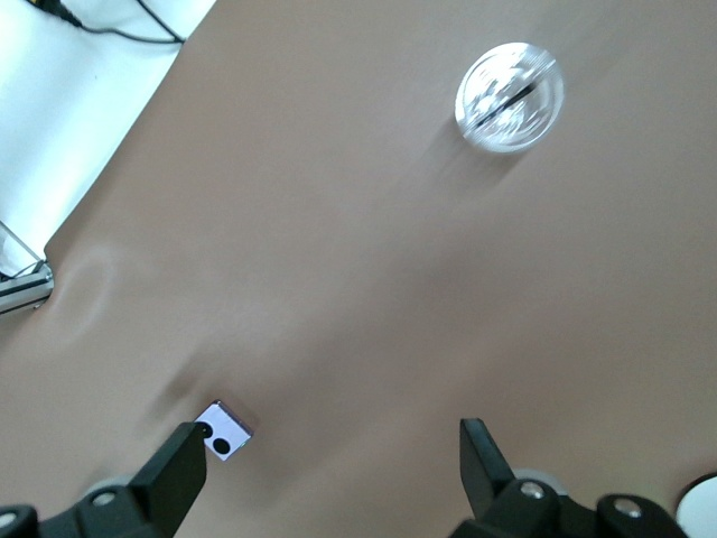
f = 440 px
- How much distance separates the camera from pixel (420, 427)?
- 0.670 meters
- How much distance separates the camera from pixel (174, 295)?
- 0.687 meters
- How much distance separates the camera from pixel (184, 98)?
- 0.604 meters
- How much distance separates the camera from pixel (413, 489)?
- 0.700 meters
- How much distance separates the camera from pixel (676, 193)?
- 0.526 meters
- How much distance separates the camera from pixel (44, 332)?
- 0.752 meters
